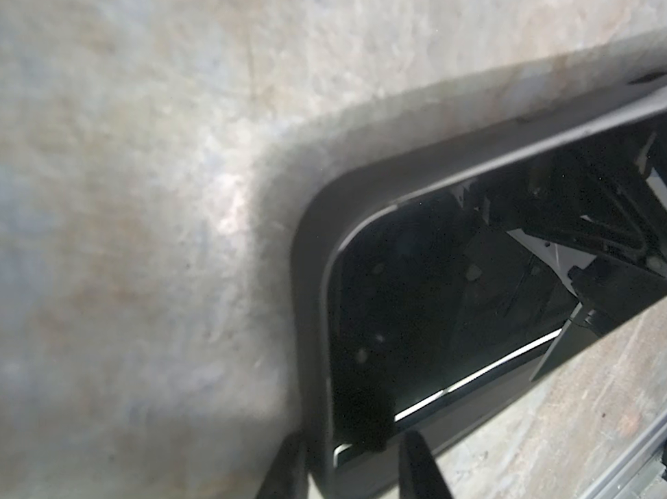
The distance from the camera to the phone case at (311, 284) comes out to 0.069 metres.
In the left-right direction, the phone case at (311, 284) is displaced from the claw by 0.005 metres to the left.
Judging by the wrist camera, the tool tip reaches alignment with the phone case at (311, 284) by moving up.
